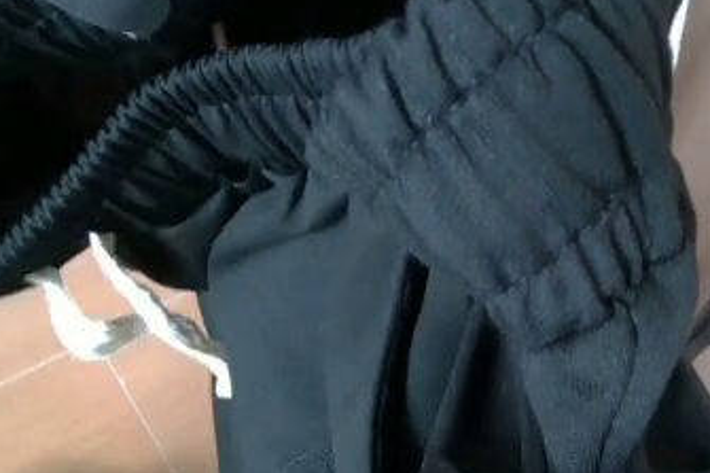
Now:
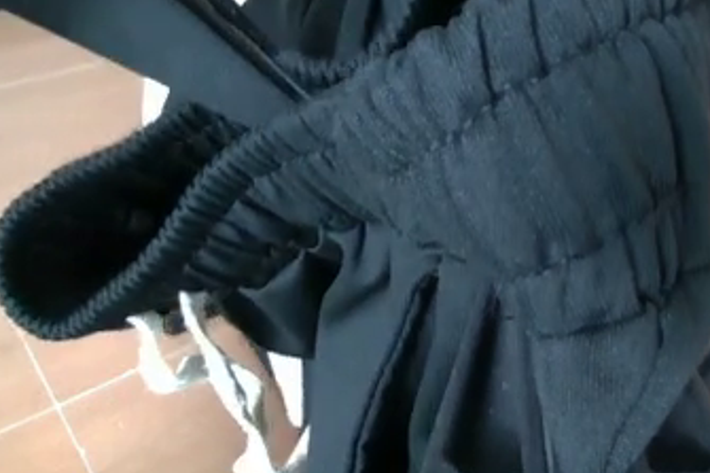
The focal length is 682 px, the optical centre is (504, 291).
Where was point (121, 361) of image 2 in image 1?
hidden
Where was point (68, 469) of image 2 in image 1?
[111, 397]
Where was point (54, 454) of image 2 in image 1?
[96, 383]
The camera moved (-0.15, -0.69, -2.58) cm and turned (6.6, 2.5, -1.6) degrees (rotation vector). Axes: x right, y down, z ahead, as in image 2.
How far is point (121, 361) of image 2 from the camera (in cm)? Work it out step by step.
Same point in image 1: hidden, so can't triangulate
Depth ≈ 123.9 cm
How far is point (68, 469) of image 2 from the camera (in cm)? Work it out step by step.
Same point in image 1: (111, 397)
Lens distortion: too large to triangulate
Depth ≈ 112.0 cm
